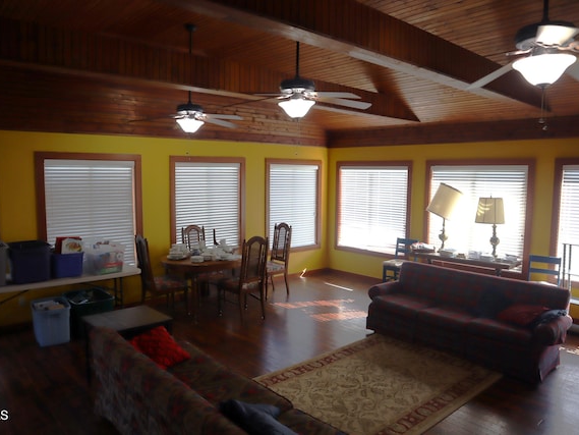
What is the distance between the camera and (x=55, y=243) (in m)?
5.48

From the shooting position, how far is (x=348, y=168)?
861 cm

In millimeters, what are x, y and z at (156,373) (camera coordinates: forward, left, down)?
(2646, 762, 890)

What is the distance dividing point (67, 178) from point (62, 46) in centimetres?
237

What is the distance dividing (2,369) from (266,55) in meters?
4.07

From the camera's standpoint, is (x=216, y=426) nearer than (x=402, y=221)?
Yes

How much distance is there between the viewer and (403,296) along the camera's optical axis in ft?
18.3

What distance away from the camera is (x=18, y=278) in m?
4.83

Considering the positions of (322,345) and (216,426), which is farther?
(322,345)

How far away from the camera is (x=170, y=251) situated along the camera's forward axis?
629 centimetres

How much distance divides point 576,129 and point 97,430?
6131mm

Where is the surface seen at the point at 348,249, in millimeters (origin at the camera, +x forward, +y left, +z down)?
(8717, -1101, 590)

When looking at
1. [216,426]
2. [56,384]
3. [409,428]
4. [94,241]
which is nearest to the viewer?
[216,426]

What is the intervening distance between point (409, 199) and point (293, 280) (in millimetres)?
2424

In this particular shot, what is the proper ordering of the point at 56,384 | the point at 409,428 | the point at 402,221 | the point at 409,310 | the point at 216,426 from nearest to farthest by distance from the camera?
the point at 216,426
the point at 409,428
the point at 56,384
the point at 409,310
the point at 402,221

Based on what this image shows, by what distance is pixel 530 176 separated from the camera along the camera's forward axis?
6.27 metres

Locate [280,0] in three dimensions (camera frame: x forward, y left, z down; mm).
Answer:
(2734, 54, -1273)

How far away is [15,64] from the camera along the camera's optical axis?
3717 millimetres

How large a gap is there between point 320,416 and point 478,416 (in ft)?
4.16

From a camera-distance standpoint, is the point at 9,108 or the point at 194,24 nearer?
the point at 194,24

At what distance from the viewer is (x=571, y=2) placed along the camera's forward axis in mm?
3369

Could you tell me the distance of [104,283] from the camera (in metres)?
6.28

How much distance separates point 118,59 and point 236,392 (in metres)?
3.00
